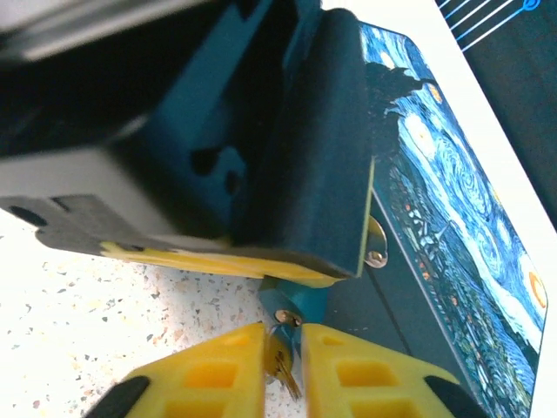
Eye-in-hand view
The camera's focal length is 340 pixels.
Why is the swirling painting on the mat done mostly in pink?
The swirling painting is actually mostly blue, not pink.

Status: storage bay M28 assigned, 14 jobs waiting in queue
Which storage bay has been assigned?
M28

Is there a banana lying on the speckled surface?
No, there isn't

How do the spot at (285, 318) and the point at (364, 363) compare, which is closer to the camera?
point at (364, 363)

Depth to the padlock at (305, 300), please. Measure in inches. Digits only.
3.8

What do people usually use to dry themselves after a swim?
A towel

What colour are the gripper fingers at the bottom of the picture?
Yellow

